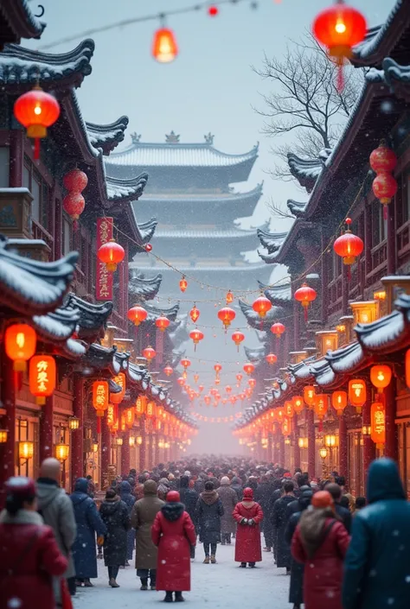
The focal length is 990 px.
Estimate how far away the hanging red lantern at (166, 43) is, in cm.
1105.5
